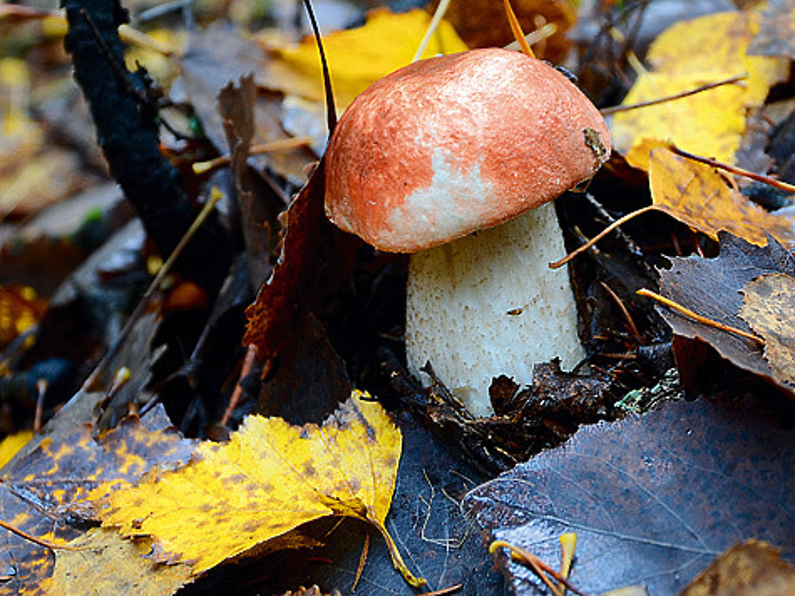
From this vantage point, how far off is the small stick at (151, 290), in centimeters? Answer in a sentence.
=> The small stick at (151, 290) lies at roughly 25.3 centimeters from the camera.
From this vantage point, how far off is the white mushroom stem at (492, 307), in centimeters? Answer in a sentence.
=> The white mushroom stem at (492, 307) lies at roughly 20.4 centimeters from the camera.
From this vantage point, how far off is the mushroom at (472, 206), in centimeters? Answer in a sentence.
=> The mushroom at (472, 206) lies at roughly 17.6 centimeters from the camera.
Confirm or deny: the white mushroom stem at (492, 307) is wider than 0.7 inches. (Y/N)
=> Y
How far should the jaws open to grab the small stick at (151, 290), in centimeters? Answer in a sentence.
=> A grasp on the small stick at (151, 290) requires a jaw opening of about 0.2 centimeters.
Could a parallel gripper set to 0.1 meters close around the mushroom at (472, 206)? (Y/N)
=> Y
